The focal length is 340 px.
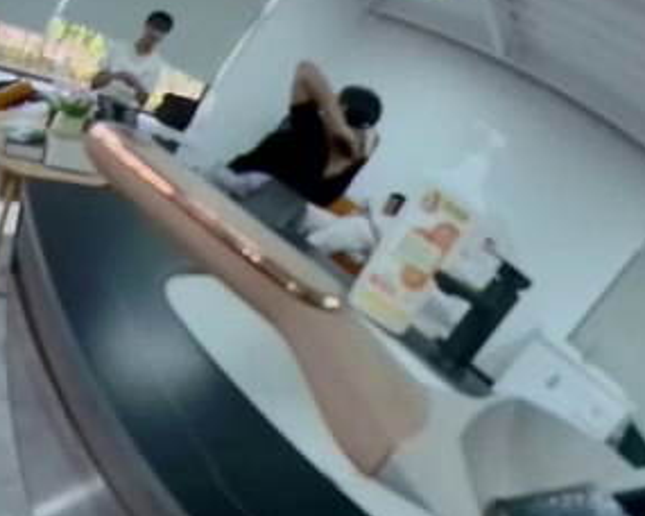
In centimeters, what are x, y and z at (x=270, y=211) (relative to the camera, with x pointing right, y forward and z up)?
(-20.0, 146.0, 17.9)

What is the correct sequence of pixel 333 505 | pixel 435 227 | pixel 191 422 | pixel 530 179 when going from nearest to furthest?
pixel 333 505 → pixel 191 422 → pixel 435 227 → pixel 530 179

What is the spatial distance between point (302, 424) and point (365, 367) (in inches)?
5.46

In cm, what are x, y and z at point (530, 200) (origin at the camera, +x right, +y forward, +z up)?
(171.3, 269.7, 61.3)

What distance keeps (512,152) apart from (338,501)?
10.948ft

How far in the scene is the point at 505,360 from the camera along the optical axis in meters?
2.598

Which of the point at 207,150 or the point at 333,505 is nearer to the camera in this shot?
the point at 333,505

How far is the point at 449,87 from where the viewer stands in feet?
10.872

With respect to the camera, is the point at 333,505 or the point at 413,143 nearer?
the point at 333,505

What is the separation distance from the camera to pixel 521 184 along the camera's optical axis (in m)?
2.763

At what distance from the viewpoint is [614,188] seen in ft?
7.567

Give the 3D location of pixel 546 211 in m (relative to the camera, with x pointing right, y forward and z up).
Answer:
(1.828, 2.604, 0.522)

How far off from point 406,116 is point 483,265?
5.692 feet

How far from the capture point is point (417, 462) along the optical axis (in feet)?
0.274

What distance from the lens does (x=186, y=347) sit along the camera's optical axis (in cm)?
25.3

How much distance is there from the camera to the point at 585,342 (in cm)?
224.4

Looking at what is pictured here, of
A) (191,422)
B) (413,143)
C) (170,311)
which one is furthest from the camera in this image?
(413,143)

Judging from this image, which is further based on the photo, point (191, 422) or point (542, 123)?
point (542, 123)

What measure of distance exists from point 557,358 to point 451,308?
0.911 metres

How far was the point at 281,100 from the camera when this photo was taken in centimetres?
400.9

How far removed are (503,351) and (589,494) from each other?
294.2 centimetres

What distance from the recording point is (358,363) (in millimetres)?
108

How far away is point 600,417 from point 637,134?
246.7 centimetres
